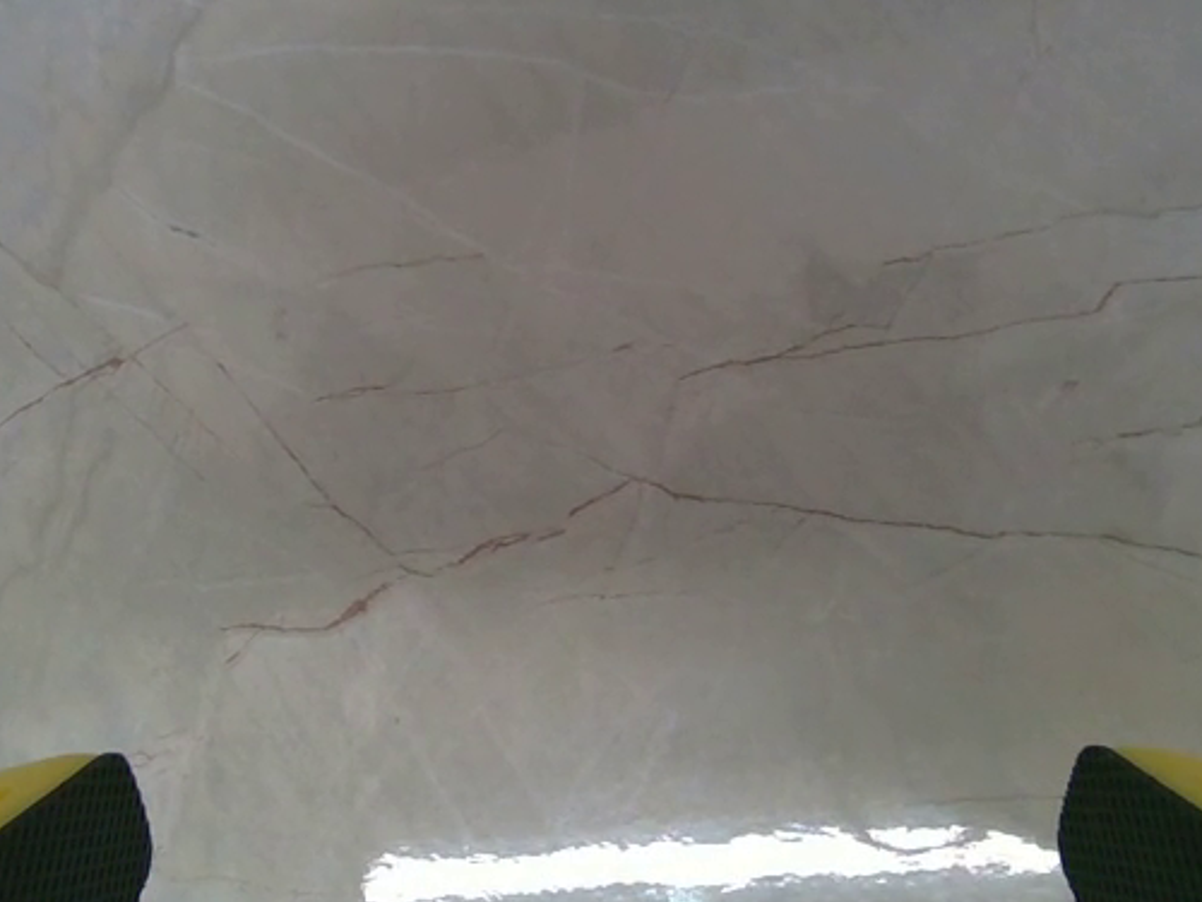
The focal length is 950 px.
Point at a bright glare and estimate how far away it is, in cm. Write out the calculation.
Position in the image: (787, 855)
Opposite edges: (363, 881), (1038, 845)
Span in pixels = sqrt((1038 - 363)^2 + (881 - 845)^2) = 676 px
True span ≈ 9.4 cm
Depth = focal length * true span / span in pixels = 950 * 9.4 / 676 = 13.2 cm
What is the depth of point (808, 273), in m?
0.116
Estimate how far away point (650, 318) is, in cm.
12.2
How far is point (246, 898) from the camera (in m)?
0.148
